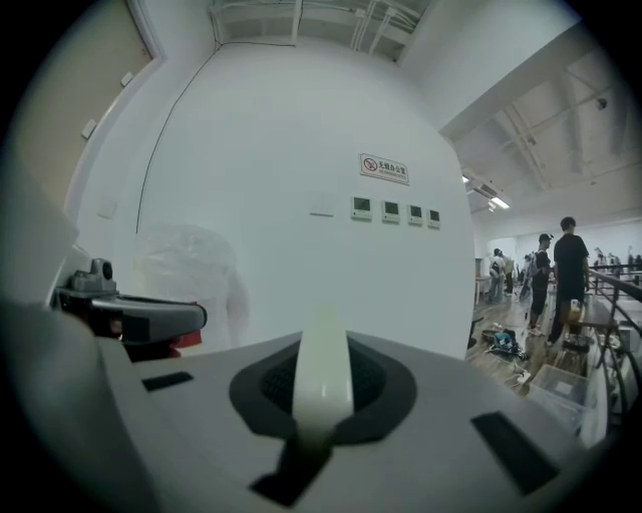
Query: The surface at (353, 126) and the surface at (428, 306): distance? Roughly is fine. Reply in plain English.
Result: Straight-line distance, the surface at (353, 126) to the surface at (428, 306): 0.92 m.
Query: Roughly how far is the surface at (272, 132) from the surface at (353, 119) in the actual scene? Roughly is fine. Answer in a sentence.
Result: The distance of the surface at (272, 132) from the surface at (353, 119) is about 0.40 m.
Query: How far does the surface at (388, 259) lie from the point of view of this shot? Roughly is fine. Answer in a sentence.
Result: Looking through the camera, the surface at (388, 259) is about 0.58 m away.
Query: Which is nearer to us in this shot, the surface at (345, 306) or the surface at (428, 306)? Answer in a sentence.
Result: Comparing the surface at (345, 306) with the surface at (428, 306), the nearer to the camera is the surface at (345, 306).
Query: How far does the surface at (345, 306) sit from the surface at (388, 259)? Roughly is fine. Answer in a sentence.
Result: Taking depth into account, the surface at (388, 259) and the surface at (345, 306) are 0.25 m apart.
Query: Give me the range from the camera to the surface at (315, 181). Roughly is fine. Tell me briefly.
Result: The surface at (315, 181) is at a depth of 0.53 m.
